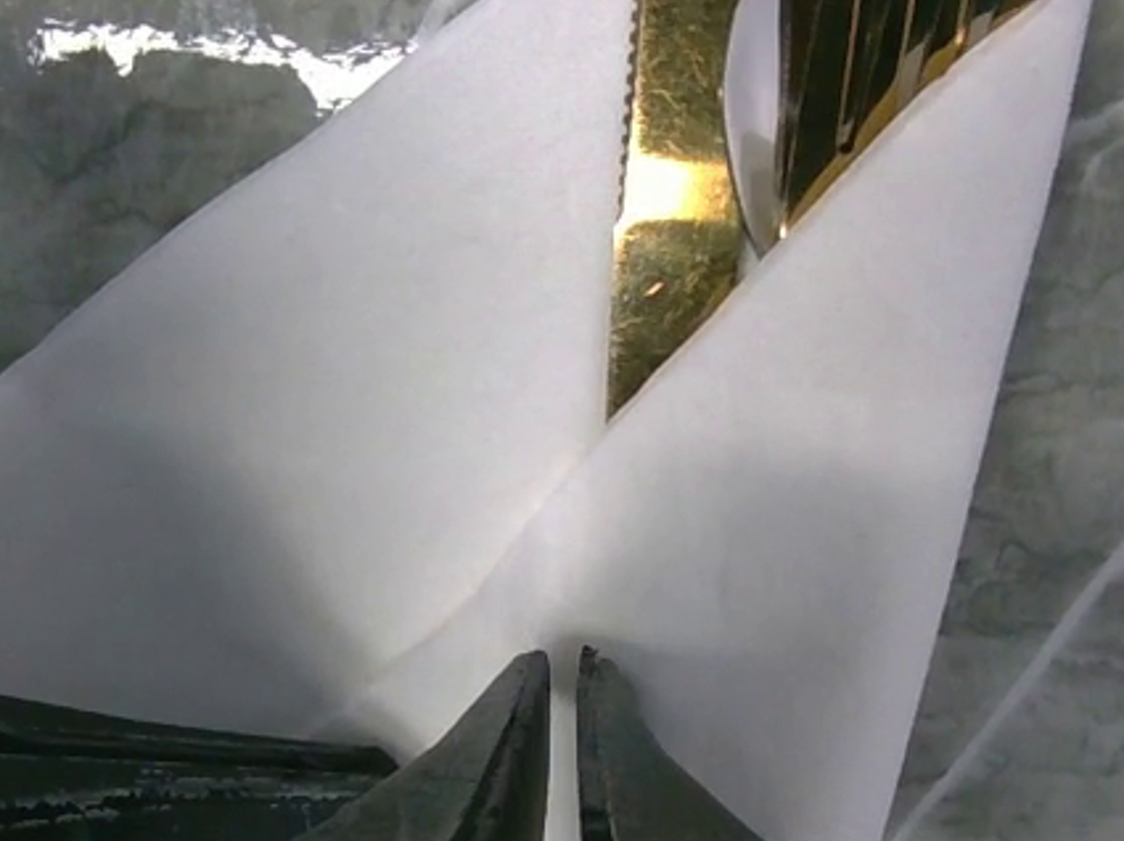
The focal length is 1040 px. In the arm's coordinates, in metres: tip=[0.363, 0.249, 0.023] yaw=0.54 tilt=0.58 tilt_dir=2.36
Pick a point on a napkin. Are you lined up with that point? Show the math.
Napkin: pixel (308, 477)
Spot straight below the gripper: (559, 681)
Offset right in the image ~ -0.039 m
Offset up in the image ~ 0.027 m
Image right, in the arm's axes = (cos(yaw), sin(yaw)) = (cos(0.54), sin(0.54)) = (0.858, 0.514)
Image up, in the arm's axes = (-sin(yaw), cos(yaw)) = (-0.514, 0.858)
Move = offset right * image right + offset up * image up = -0.039 * (0.858, 0.514) + 0.027 * (-0.514, 0.858) = (-0.047, 0.003) m
Goal = tip + move = (0.363, 0.249) + (-0.047, 0.003) = (0.316, 0.252) m
Length of the move = sqrt((-0.047)**2 + 0.003**2) = 0.047 m
Lined up (within 0.02 m)? 0.047 >= 0.02, so no
